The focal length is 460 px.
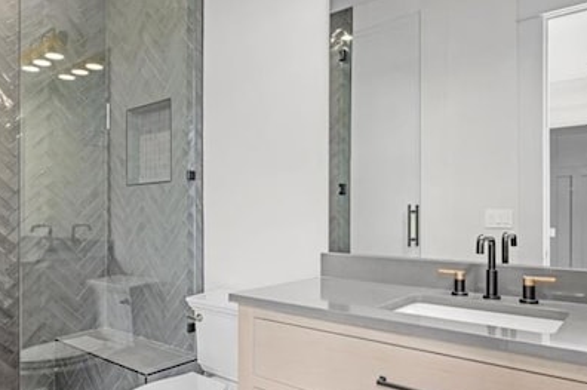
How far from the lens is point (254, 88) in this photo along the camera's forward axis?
2.17m

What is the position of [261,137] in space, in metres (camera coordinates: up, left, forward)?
(0.27, 0.15, 2.14)

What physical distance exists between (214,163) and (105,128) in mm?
818

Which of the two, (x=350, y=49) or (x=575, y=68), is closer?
(x=575, y=68)

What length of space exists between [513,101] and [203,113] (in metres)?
1.53

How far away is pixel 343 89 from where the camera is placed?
1858 mm

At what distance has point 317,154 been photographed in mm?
1926

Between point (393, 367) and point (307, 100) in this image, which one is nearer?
point (393, 367)

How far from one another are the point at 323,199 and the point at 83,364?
5.32 feet

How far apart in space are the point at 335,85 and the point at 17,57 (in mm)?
1851

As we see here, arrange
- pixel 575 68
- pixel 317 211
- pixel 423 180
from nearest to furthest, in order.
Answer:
1. pixel 575 68
2. pixel 423 180
3. pixel 317 211

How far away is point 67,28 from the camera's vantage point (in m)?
2.51

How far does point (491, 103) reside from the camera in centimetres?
149

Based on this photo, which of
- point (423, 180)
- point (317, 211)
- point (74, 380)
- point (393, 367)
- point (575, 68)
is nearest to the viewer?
point (393, 367)

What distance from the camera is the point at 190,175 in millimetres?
2468

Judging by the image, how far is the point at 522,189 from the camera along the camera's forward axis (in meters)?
1.42

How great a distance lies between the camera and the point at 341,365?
1.11 metres

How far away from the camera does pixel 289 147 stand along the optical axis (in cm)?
202

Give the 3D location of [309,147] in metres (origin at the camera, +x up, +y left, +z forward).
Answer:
(0.20, -0.06, 1.96)

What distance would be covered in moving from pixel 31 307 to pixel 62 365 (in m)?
0.35

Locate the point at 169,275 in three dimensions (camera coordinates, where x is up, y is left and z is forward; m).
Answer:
(-0.45, 0.70, 2.52)

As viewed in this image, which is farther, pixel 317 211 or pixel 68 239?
pixel 68 239

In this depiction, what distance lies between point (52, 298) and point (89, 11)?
165 centimetres
